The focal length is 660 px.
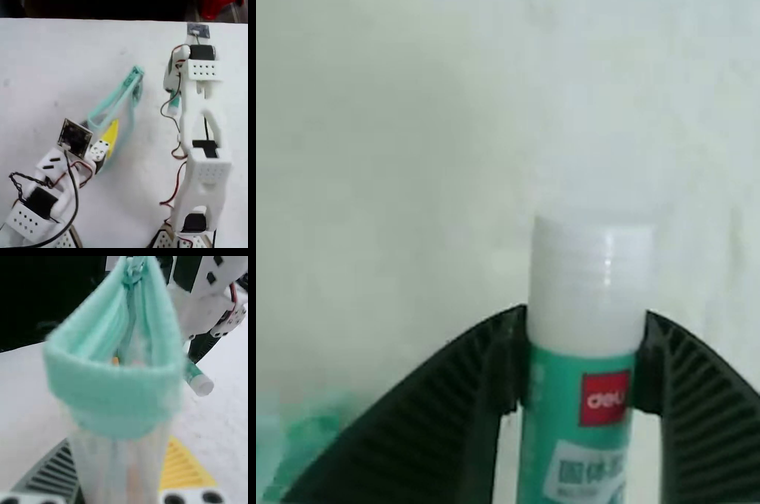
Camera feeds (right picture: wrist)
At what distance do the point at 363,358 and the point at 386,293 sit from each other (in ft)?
0.08

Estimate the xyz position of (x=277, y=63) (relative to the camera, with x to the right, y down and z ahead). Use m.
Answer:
(-0.064, -0.054, 0.198)

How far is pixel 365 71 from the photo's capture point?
0.19 meters

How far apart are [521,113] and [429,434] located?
10.9cm

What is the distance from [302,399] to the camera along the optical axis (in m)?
0.23

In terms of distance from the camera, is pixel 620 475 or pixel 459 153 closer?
pixel 620 475

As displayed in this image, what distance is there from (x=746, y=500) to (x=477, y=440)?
3.9 cm

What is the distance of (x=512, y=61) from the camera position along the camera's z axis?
7.17 inches

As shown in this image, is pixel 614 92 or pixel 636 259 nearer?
pixel 636 259

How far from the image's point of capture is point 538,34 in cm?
17.8

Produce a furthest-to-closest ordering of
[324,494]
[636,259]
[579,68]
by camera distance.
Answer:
[579,68] > [636,259] > [324,494]

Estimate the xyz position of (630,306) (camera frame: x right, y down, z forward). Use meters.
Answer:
(0.023, 0.010, 0.125)

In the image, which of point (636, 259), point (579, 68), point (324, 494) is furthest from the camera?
point (579, 68)

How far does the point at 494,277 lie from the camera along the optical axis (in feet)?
0.67

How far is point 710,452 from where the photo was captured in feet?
0.30

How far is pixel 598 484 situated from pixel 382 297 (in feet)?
0.35

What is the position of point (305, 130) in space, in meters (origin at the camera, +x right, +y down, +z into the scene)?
(-0.058, -0.035, 0.203)

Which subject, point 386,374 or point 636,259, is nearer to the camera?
point 636,259

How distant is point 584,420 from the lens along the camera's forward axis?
0.408 ft

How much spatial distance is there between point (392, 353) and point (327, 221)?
4.6 cm

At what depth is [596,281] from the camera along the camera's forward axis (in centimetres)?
12.3

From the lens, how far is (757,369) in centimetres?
19.5

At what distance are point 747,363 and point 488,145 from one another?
10.0cm
